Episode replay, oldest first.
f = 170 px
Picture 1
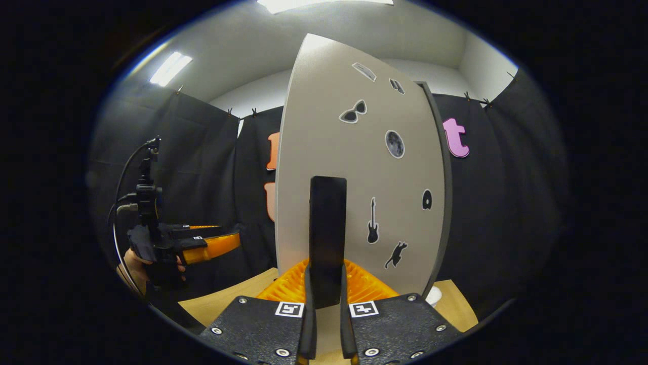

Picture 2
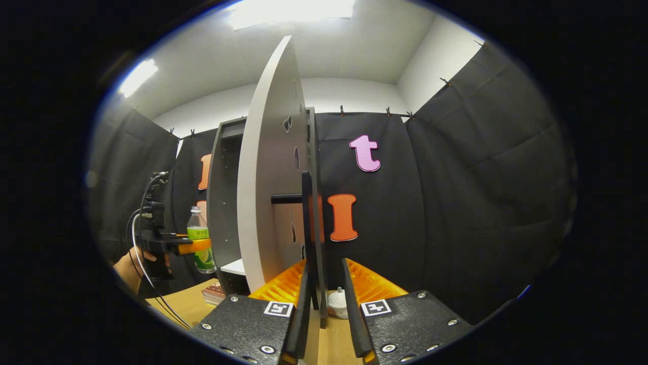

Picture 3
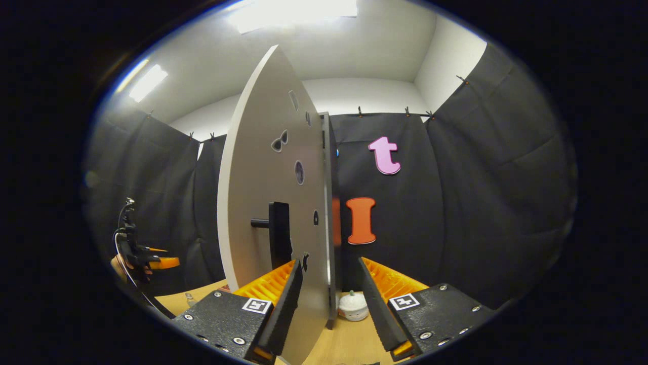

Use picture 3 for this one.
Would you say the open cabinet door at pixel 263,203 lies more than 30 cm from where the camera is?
No
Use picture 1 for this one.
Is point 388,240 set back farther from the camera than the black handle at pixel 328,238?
Yes
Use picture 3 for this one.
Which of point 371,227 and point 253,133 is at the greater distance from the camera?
point 371,227
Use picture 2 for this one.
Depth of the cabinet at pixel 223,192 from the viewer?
It's 54.0 cm away.
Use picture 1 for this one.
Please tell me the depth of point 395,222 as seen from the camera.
Estimated at 16.3 cm.
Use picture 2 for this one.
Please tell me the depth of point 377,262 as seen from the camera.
80.7 cm from the camera.
